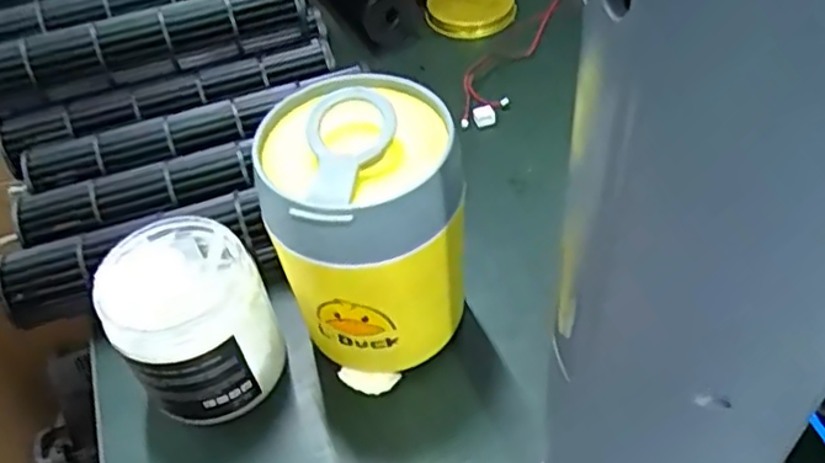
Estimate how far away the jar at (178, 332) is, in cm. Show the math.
Endpoints: (147, 225), (234, 419)
Actual span ≈ 10.7 cm
Span in pixels = √((234 − 147)² + (419 − 225)²) = 213 px
Focal length ≈ 750 px
Depth = focal length × actual span / span in pixels = 750 × 10.7 / 213 = 37.7 cm
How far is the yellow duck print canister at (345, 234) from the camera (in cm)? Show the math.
Endpoints: (329, 77), (387, 392)
Actual span ≈ 15.7 cm
Span in pixels = √((387 − 329)² + (392 − 77)²) = 320 px
Depth = focal length × actual span / span in pixels = 750 × 15.7 / 320 = 36.8 cm
